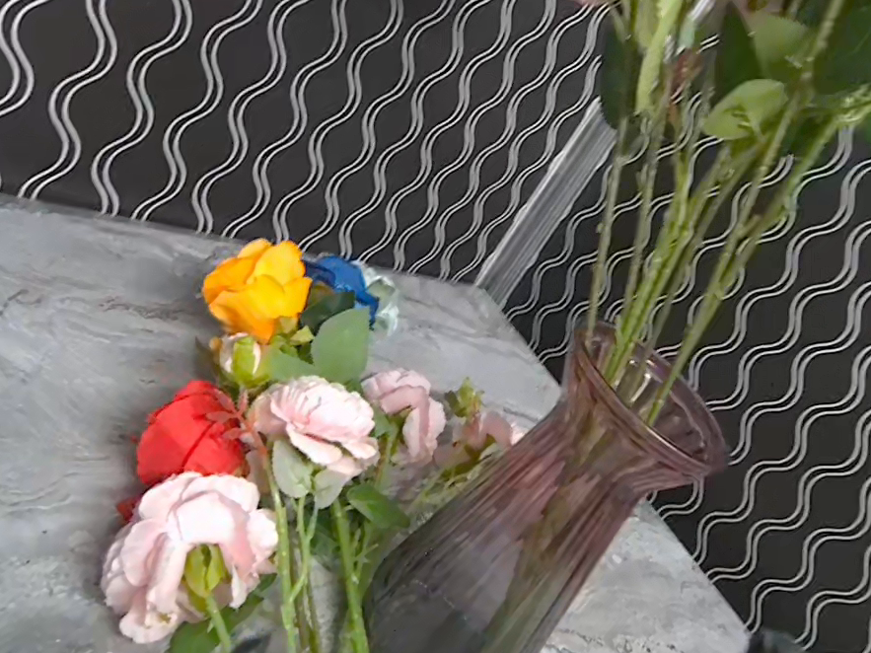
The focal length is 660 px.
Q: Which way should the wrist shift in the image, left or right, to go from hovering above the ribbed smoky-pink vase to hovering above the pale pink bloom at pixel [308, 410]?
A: left
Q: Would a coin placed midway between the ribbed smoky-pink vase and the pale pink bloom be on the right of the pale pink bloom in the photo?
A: yes
